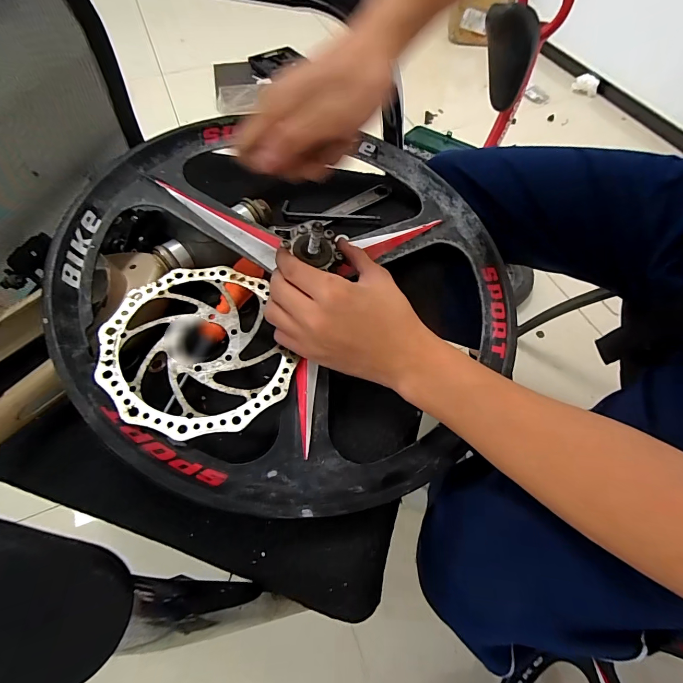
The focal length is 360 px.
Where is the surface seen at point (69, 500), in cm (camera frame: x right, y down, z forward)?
(-22.3, 13.1, 29.8)

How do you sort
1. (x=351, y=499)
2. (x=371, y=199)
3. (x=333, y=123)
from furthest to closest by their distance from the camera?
(x=371, y=199)
(x=351, y=499)
(x=333, y=123)

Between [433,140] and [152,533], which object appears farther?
[433,140]

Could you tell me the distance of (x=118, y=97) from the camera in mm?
464

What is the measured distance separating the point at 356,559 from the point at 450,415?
0.418ft

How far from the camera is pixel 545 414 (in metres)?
0.234

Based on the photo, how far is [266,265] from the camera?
34.0 centimetres

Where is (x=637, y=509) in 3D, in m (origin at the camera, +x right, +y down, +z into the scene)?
(0.163, 0.092, 0.200)

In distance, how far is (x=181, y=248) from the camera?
1.207 ft

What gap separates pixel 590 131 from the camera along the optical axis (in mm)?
1338

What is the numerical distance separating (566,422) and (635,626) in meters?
0.142

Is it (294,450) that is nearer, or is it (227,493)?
(227,493)

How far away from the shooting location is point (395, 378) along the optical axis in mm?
276

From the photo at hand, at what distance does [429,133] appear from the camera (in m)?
1.304

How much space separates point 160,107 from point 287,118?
5.695 feet

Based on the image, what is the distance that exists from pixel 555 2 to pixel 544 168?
28.67 inches

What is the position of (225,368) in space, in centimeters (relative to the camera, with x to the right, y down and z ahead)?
(-9.1, 2.2, 28.6)

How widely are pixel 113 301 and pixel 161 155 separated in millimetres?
162

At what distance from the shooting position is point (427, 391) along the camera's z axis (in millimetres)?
262

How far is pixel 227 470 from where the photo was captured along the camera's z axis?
0.260 metres

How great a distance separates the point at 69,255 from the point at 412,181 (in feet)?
1.165

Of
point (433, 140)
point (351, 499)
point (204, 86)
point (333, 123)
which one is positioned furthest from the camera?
point (204, 86)

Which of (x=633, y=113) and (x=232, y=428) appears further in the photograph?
(x=633, y=113)
